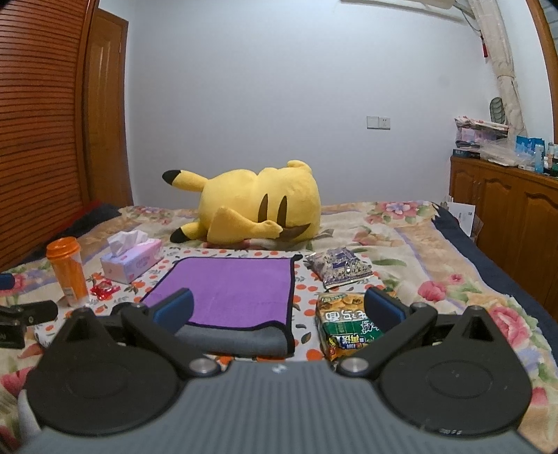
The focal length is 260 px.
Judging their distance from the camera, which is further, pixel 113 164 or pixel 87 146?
pixel 113 164

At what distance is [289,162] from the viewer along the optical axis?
0.814 metres

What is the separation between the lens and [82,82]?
29.16 inches

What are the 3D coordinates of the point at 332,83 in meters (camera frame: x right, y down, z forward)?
(0.357, -0.983, 1.534)

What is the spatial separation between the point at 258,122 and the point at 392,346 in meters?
1.794

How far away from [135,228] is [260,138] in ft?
3.647

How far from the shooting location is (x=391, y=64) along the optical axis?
1.426 metres

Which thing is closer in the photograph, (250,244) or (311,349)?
(311,349)

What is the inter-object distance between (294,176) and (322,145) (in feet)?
3.441

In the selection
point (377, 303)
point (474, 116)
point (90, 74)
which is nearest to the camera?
point (377, 303)

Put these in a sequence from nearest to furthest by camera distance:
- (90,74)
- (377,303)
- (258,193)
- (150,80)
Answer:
(377,303) → (258,193) → (90,74) → (150,80)

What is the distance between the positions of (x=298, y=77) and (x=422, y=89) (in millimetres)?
895

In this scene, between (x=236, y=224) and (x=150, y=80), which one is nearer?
(x=236, y=224)

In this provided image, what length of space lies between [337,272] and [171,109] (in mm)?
1811

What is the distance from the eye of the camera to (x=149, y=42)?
1.519 m

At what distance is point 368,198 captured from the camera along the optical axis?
5.731 feet

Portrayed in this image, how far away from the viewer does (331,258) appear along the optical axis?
54.7 cm

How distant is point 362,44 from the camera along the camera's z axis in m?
1.411

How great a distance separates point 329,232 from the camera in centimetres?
79.9

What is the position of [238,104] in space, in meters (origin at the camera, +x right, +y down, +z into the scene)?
(-0.295, -0.869, 1.646)

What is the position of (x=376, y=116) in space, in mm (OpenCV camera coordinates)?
(655, -765, 1563)

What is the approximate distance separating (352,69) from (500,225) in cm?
136.1

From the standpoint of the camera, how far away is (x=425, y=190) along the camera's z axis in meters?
1.665
